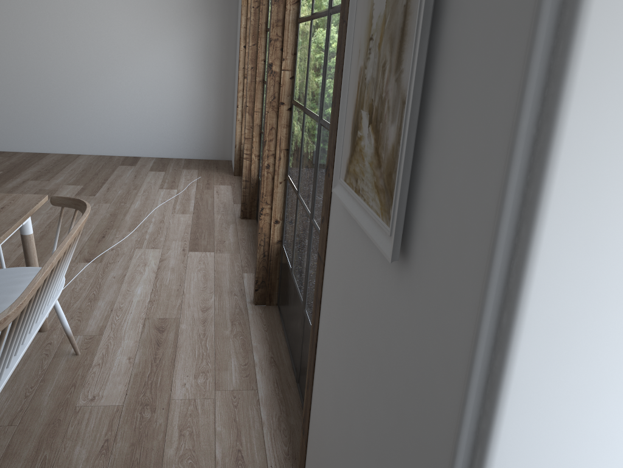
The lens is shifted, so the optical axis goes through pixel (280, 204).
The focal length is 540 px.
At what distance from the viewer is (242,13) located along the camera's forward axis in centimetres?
623

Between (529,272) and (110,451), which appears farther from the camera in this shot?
(110,451)

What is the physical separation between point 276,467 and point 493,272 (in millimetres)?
1794

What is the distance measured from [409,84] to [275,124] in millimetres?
2319

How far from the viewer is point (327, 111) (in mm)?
2132

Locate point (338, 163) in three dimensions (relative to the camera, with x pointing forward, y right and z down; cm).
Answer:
(121, 13, -9)

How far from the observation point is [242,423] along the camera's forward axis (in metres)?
2.31

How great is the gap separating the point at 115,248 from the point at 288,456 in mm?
2476

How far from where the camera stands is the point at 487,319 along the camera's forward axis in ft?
1.90

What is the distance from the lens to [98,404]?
237cm

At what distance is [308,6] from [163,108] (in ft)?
16.5

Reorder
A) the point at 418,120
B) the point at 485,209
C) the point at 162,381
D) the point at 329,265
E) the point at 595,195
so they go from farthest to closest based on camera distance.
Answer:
1. the point at 162,381
2. the point at 329,265
3. the point at 418,120
4. the point at 485,209
5. the point at 595,195

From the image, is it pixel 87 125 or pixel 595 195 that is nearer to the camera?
pixel 595 195

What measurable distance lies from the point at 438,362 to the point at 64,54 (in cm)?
731

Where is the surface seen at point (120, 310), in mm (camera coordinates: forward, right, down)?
(3199, -949, 626)

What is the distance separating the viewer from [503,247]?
56cm

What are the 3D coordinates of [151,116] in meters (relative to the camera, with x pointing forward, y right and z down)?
(7.36, -1.77, -1.21)

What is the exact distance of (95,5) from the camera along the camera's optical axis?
271 inches

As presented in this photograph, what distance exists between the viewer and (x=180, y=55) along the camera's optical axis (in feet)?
23.6

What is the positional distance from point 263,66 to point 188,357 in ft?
9.15

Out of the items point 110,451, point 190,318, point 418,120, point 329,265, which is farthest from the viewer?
point 190,318

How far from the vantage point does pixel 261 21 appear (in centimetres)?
458

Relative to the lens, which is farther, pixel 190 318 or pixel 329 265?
pixel 190 318
